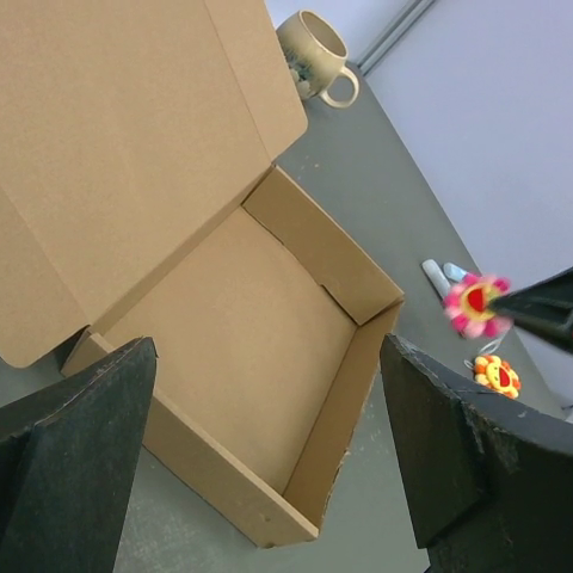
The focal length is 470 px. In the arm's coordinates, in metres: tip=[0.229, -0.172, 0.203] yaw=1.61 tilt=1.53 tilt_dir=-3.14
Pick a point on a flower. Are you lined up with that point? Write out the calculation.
Flower: at (475, 305)
Going straight down, the gripper lands at: (86, 478)
Gap right in the image: about 0.322 m
Gap up in the image: about 0.198 m
Image right, in the arm's axes = (cos(yaw), sin(yaw)) = (cos(1.61), sin(1.61)) = (-0.039, 0.999)
Image up, in the arm's axes = (-sin(yaw), cos(yaw)) = (-0.999, -0.039)
Move = gap right * image right + gap up * image up = 0.322 * (-0.039, 0.999) + 0.198 * (-0.999, -0.039) = (-0.210, 0.314) m
New position = tip + move = (0.229, -0.172) + (-0.210, 0.314) = (0.019, 0.142) m
Distance to move = sqrt((-0.210)^2 + 0.314^2) = 0.378 m
Lined up (within 0.02 m)? 0.378 >= 0.02, so no
